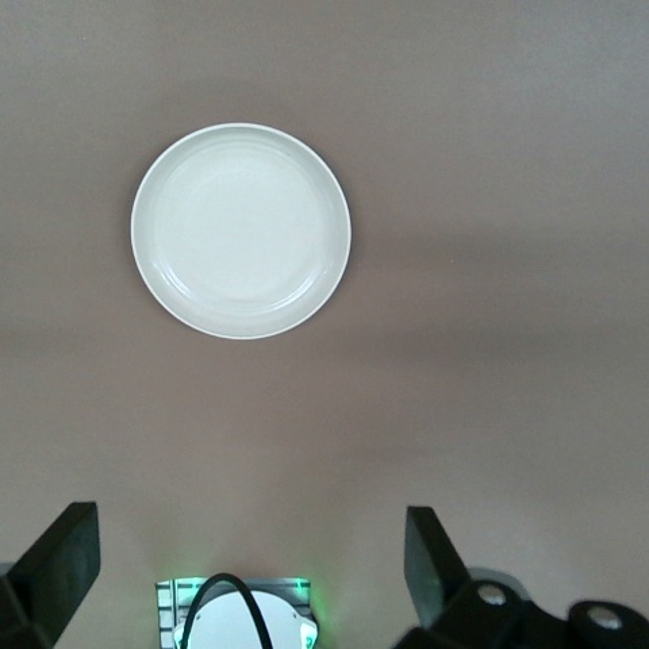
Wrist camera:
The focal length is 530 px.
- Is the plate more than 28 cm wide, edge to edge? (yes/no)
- No
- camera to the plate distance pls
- Roughly 48.8 cm
